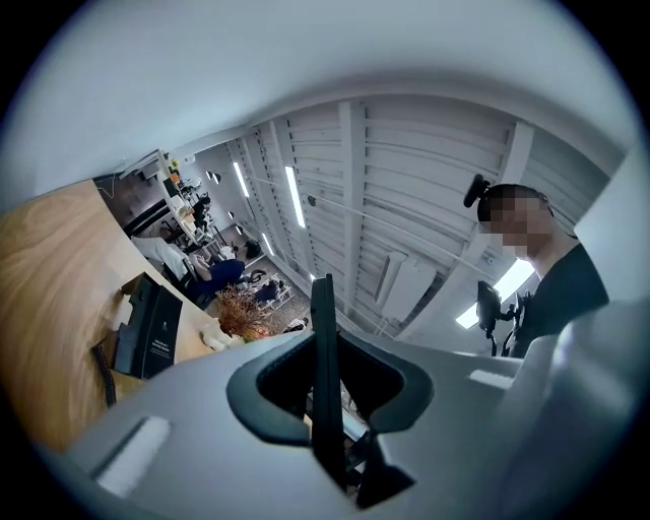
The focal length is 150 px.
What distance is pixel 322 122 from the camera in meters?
1.898

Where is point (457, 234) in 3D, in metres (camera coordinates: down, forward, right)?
(-0.291, 1.492, 1.614)

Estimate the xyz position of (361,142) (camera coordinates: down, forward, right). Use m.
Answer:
(-1.464, 1.640, 0.471)

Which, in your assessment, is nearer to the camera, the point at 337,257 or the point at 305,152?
the point at 305,152

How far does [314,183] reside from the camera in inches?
113.92

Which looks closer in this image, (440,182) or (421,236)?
(440,182)

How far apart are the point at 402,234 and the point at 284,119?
9.834 ft

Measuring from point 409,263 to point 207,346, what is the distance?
227.0 centimetres

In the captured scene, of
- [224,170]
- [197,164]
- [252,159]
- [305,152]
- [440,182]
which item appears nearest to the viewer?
[440,182]

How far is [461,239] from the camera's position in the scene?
1481 mm

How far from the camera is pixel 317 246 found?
14.364 ft

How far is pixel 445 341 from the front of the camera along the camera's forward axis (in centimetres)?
248.4

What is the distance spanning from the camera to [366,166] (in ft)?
6.282

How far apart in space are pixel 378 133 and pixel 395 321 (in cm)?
381.3

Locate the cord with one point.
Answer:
(102, 371)

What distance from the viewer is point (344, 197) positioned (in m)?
2.150

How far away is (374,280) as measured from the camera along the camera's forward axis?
3.301m

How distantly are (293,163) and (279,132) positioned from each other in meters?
0.686
